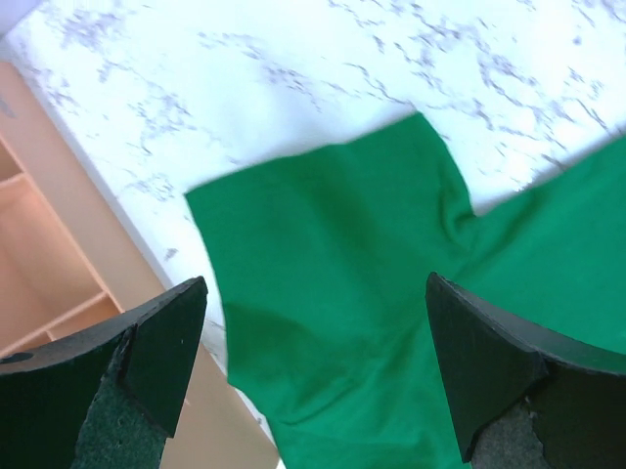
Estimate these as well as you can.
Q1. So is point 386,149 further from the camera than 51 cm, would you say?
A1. No.

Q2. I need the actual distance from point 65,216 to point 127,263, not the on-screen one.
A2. 4.4 cm.

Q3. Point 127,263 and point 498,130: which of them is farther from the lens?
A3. Point 127,263.

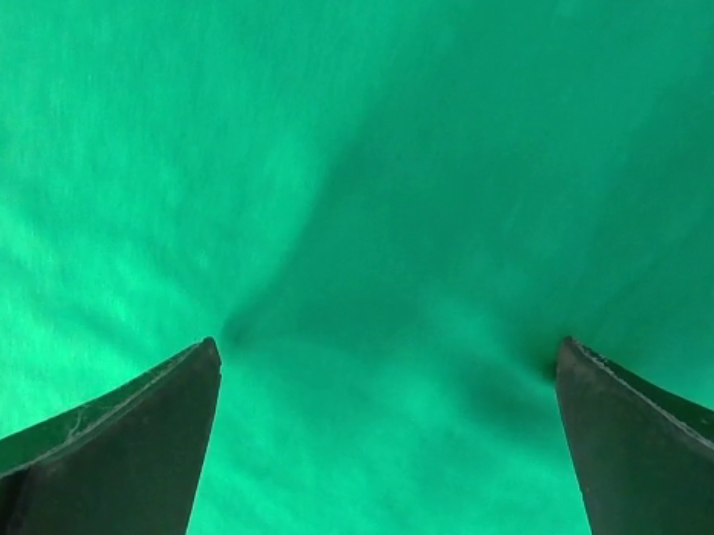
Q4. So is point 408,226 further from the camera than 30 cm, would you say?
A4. No.

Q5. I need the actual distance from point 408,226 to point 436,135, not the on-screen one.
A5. 2.2 cm.

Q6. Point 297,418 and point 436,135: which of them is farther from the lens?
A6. Point 297,418.

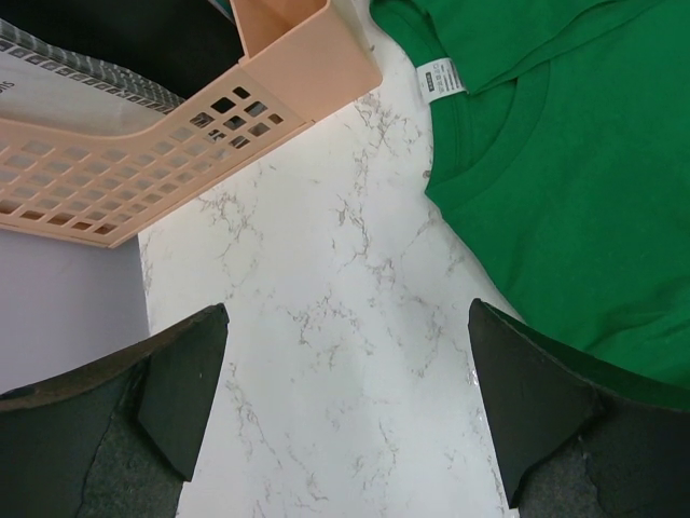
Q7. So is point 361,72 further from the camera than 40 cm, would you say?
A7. No.

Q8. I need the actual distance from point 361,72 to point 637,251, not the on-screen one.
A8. 21.6 cm.

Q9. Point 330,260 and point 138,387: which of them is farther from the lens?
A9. Point 330,260.

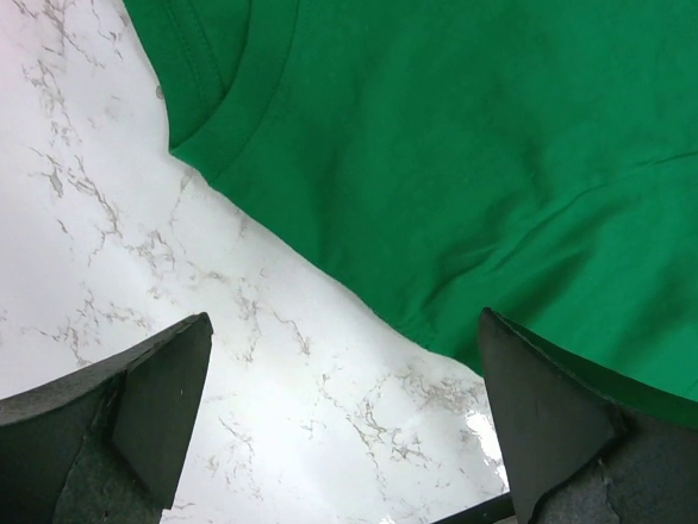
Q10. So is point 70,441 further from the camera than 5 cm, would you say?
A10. Yes.

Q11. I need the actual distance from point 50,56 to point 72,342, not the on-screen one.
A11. 14.5 cm.

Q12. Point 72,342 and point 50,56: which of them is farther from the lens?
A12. Point 72,342.

